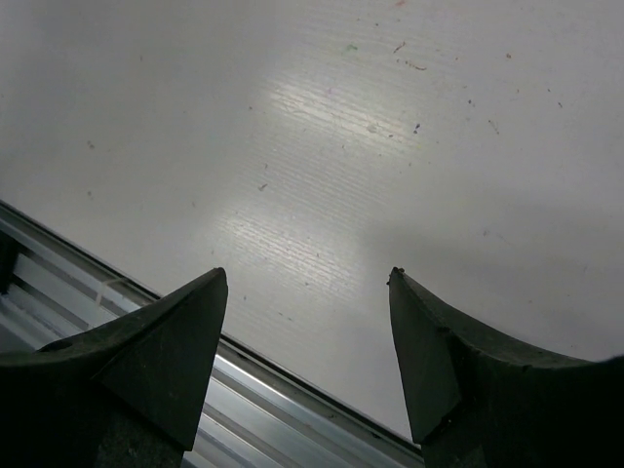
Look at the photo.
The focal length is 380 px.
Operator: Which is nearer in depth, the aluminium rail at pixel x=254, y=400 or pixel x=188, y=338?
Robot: pixel x=188, y=338
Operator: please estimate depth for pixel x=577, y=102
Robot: around 206 mm
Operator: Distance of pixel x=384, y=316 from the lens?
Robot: around 243 mm
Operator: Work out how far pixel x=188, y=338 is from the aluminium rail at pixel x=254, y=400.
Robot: around 187 mm
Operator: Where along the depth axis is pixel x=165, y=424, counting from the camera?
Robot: around 93 mm
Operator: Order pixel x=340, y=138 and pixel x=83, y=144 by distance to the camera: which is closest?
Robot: pixel x=340, y=138
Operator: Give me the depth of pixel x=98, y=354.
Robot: around 69 mm
